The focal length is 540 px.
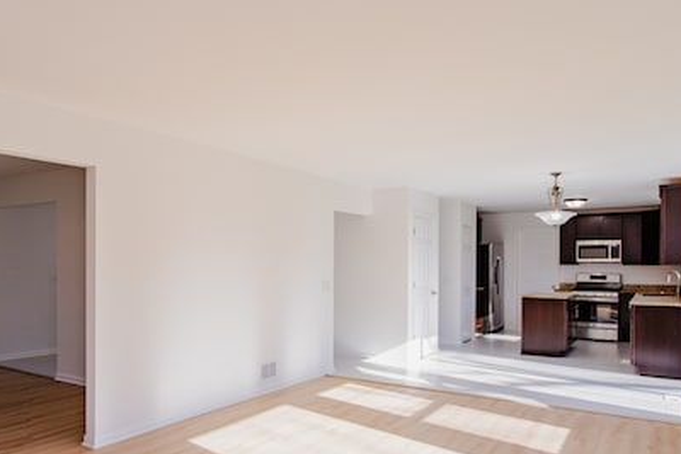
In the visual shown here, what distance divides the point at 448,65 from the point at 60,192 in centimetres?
513

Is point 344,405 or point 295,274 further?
point 295,274

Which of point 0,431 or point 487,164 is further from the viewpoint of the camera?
point 487,164

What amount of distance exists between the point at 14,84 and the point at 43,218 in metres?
5.36

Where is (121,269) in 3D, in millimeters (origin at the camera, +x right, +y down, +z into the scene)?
(-1698, 341, 4173)

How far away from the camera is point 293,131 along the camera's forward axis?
4.43 m

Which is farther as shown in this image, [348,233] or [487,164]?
[348,233]

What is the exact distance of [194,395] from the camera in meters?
4.71

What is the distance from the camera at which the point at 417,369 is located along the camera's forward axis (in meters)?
6.68

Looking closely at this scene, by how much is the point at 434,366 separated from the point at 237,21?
5.50m

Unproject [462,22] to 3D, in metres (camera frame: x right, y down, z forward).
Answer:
(0.54, -0.90, 2.47)

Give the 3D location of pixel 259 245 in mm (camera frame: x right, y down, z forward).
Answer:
(-825, 206, 5505)

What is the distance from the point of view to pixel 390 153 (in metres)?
5.27

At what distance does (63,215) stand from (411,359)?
4.71 metres

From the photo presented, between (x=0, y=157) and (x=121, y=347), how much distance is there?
9.01ft

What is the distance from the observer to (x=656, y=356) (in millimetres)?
6364

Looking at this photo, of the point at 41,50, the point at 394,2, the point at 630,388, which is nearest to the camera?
the point at 394,2

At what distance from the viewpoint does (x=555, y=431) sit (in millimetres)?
4232

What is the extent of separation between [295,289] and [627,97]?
372 centimetres

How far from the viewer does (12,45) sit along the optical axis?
2778mm

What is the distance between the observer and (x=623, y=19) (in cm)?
244

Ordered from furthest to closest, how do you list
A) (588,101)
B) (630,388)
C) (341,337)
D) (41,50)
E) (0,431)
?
(341,337)
(630,388)
(0,431)
(588,101)
(41,50)

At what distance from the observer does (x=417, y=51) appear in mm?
2797
